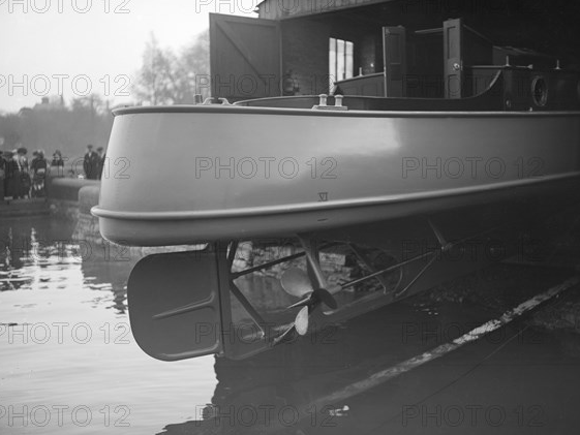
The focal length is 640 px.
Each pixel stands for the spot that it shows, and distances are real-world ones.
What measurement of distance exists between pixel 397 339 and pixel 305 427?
187 centimetres

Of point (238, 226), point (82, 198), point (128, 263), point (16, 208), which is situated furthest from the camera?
point (16, 208)

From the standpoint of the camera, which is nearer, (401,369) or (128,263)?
(401,369)

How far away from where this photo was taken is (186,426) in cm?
387

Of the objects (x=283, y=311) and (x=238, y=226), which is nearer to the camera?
(x=238, y=226)

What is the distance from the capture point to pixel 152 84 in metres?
24.8

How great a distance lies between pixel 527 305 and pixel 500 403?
2171 millimetres

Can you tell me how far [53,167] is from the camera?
19189 mm

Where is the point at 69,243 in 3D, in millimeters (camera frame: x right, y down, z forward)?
(-3958, 465, 11487)

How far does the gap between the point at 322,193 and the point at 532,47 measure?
265 inches

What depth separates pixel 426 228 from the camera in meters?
5.14

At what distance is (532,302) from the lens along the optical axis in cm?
610

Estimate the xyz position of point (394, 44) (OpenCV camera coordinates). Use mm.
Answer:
(823, -1360, 5011)

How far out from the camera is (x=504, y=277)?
7.03 meters

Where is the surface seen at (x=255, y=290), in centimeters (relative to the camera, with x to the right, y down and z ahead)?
(-40, 86, 749)

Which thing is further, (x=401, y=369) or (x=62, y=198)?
(x=62, y=198)

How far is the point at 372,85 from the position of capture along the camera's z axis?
233 inches

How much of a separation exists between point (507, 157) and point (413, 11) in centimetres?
382

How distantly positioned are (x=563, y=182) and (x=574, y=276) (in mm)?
1438

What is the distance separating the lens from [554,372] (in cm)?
461

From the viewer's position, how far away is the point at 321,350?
528cm

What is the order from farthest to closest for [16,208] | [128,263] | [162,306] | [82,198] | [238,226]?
[16,208]
[82,198]
[128,263]
[162,306]
[238,226]

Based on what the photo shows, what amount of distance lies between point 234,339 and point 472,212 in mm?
2215
